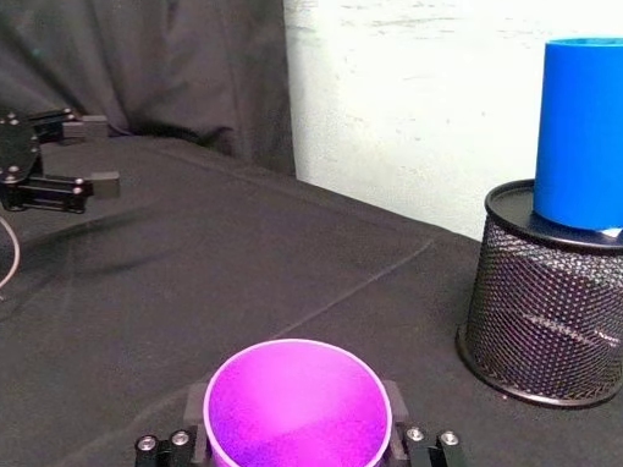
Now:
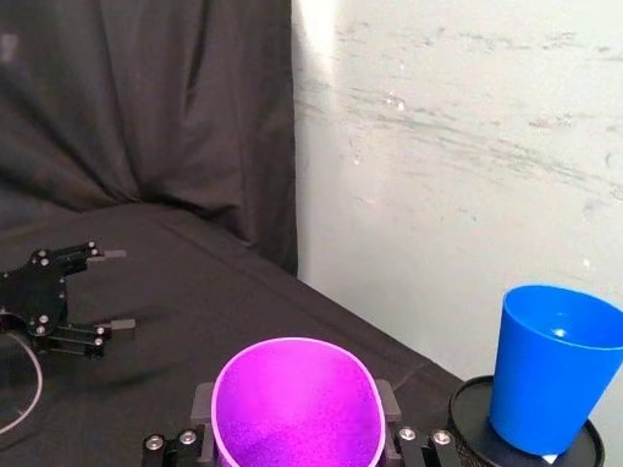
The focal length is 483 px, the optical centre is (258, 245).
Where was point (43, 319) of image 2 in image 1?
[12, 169]
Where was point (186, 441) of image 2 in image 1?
on the gripper
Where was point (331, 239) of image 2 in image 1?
[332, 169]
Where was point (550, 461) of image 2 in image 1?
[613, 235]
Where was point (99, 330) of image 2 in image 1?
[78, 181]
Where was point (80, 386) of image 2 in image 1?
[65, 274]
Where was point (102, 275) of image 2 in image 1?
hidden
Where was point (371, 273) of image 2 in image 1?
[376, 197]
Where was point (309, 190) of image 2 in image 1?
[306, 120]
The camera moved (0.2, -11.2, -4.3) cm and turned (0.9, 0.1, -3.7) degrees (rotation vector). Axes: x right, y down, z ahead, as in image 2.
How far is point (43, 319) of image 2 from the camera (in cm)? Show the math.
In image 1: (12, 169)
Lens distortion: small
Corrected for the turn = (12, 169) rotated by (-0.9, -0.1, 3.7) degrees = (17, 161)
Parallax in y = 161 - 319 = -158 px
Pixels from centre = 161 - 245 = -84 px
Depth = (focal length * move down - pixels from centre * move ahead) / parallax = (483 * (-11.2) - (-84) * (-4.3)) / (-158) = (-5409.6 - 361.2) / (-158) = -5770.8 / (-158) = 36.5 cm
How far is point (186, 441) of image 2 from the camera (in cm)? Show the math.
In image 1: it moves with the camera, so can't triangulate
Depth ≈ 14.0 cm
